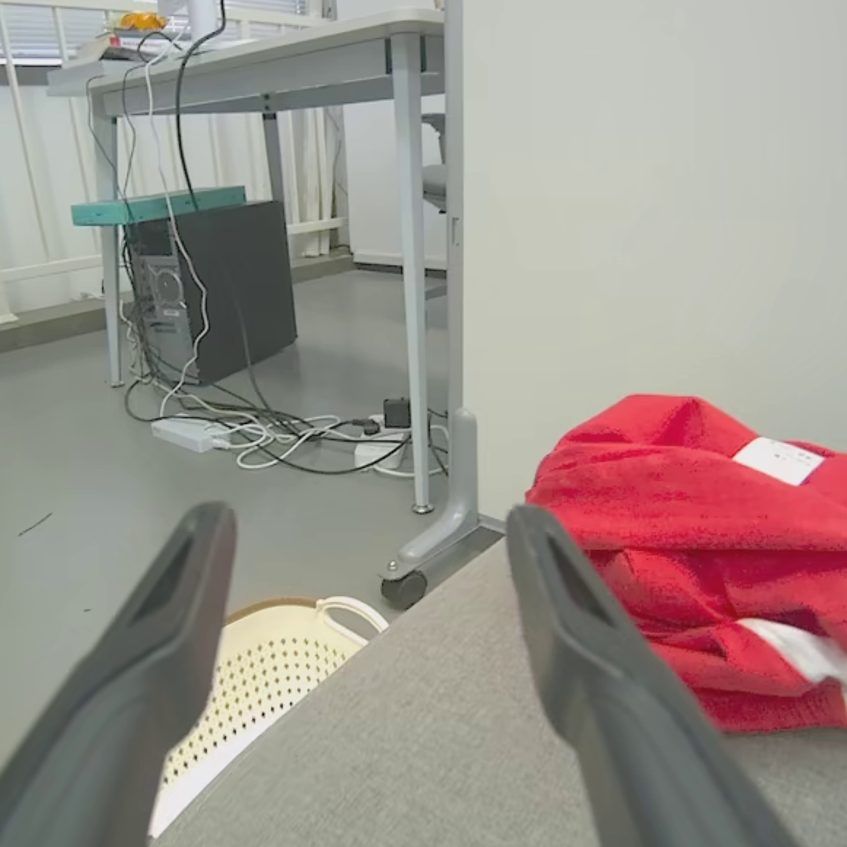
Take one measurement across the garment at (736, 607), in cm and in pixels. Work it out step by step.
Physical span ~ 13.4 cm
Endpoints: (735, 419), (737, 730)
Span in the image = sqrt((737 - 735)**2 + (730 - 419)**2) = 311 px
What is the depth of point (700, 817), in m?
0.062
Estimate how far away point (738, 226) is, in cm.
71.0
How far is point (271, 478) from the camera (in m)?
1.432
